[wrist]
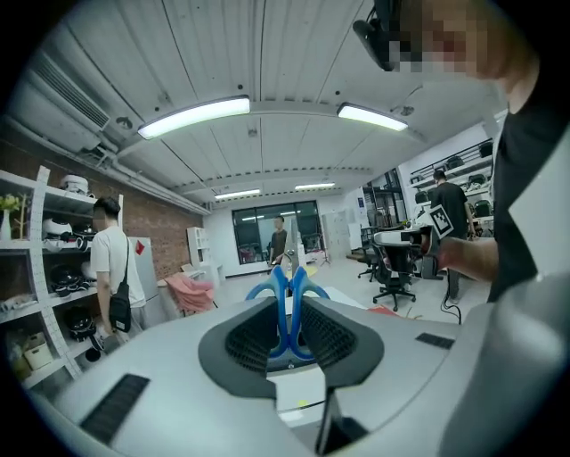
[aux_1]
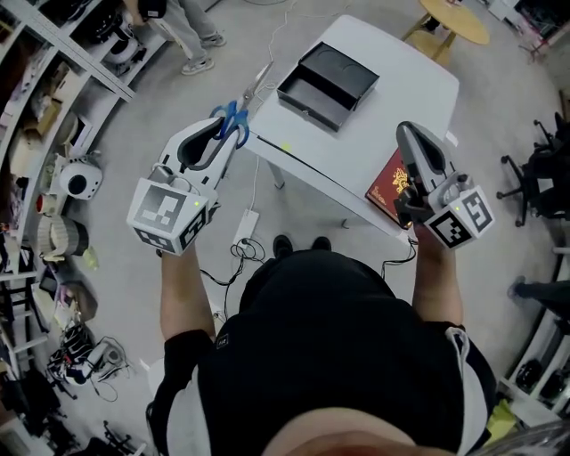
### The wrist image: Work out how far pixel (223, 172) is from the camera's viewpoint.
Approx. 287cm.

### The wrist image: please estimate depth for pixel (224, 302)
Approx. 270cm.

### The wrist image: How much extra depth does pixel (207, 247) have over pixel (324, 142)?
Approx. 187cm.

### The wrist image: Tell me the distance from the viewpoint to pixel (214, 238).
Approx. 478cm.

